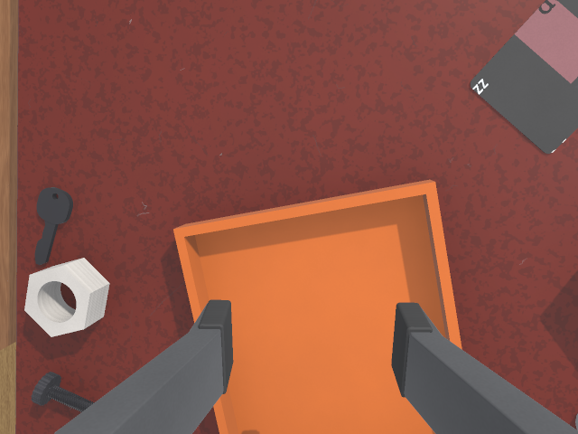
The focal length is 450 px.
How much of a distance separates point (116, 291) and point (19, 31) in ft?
0.531

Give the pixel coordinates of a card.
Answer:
(537, 76)

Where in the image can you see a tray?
(321, 306)

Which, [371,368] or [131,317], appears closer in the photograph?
[371,368]

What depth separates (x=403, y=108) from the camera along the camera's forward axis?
0.757 ft

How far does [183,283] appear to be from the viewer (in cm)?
26.4

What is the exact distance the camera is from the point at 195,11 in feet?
0.789

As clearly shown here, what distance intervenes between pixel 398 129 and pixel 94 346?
0.737 ft

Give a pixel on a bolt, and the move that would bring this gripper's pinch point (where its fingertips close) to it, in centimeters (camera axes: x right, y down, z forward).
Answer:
(57, 392), offset (-15.1, 6.7, 11.7)

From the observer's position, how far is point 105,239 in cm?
26.8

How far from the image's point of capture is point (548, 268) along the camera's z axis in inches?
9.07

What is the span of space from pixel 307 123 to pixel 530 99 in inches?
4.38

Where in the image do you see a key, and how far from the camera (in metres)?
(52,218), 0.267 metres

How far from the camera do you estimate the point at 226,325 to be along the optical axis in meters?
0.143

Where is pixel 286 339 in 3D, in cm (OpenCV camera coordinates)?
(-0.1, 7.0, 25.5)

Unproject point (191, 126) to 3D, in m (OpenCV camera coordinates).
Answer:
(-0.055, -0.051, 0.250)

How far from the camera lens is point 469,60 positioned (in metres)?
0.223

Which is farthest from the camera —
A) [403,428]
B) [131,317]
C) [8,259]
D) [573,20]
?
[8,259]

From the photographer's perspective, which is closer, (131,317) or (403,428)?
(403,428)

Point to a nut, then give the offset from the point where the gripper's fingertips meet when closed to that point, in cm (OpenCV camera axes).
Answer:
[53,304], offset (-15.1, 1.2, 11.2)

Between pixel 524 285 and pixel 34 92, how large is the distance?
29.5cm

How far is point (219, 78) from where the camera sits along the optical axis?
0.243m
